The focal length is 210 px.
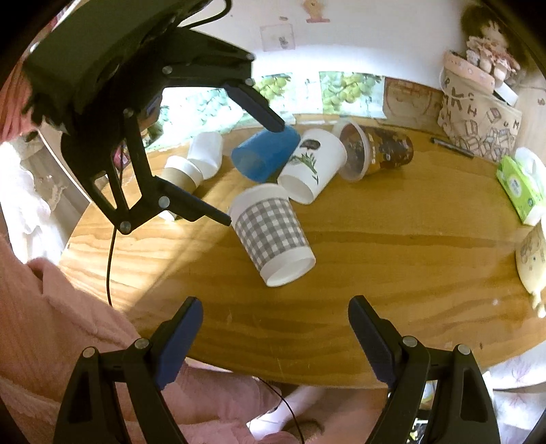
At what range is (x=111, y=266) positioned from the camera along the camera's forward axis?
0.915ft

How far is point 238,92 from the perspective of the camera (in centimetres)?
12.3

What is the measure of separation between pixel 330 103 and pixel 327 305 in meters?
0.47

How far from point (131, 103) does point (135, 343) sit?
13.0 cm

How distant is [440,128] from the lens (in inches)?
13.53

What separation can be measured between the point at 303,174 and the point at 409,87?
412 millimetres

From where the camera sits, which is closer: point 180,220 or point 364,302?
point 364,302

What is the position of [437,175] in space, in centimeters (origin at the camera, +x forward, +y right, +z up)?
(26.6, 27.1, 11.1)

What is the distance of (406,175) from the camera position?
0.27 metres

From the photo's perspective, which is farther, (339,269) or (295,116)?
(295,116)

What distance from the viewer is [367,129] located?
0.22 metres

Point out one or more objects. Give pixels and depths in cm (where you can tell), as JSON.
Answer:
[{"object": "grey-and-white checked paper cup", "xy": [273, 236], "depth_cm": 18.4}, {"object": "tissue pack", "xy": [519, 184]}, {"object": "blue cup", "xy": [264, 155], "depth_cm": 27.1}, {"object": "brown lidded cup", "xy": [372, 150], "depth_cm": 22.3}, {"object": "wooden table", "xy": [392, 246], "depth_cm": 21.7}, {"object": "mug", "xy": [532, 260]}]

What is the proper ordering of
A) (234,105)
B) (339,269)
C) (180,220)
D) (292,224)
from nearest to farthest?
(292,224), (339,269), (180,220), (234,105)

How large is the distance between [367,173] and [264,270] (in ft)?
0.59

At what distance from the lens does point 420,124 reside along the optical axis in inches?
14.18

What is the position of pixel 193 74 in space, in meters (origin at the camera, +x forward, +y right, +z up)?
(0.099, -0.055, 0.110)

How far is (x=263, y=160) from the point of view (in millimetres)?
269

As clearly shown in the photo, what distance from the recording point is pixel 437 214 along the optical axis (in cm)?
22.6
